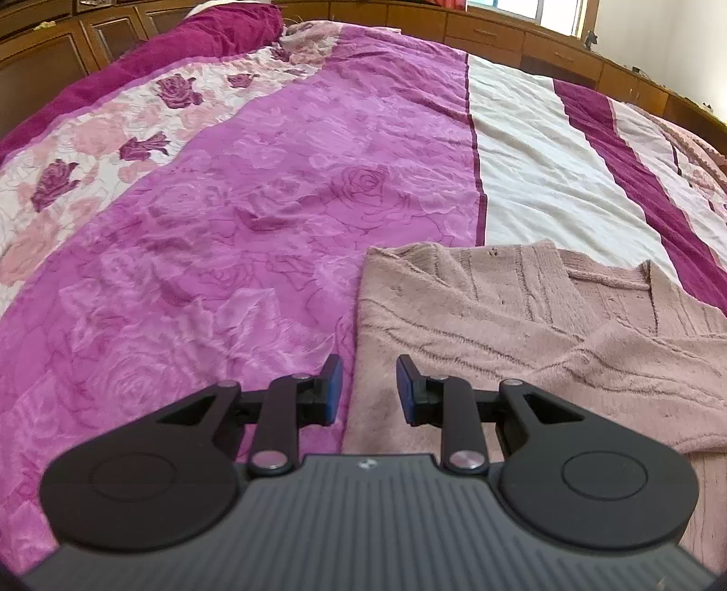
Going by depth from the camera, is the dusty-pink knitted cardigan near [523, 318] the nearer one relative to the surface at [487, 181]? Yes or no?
Yes
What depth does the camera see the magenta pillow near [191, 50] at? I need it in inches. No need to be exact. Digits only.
24
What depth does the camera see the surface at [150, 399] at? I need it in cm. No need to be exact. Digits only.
17
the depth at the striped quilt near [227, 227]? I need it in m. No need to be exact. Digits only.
0.29
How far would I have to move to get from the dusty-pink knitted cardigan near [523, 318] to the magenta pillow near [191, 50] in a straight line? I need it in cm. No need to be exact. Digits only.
89
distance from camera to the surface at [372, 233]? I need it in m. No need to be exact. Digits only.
0.31
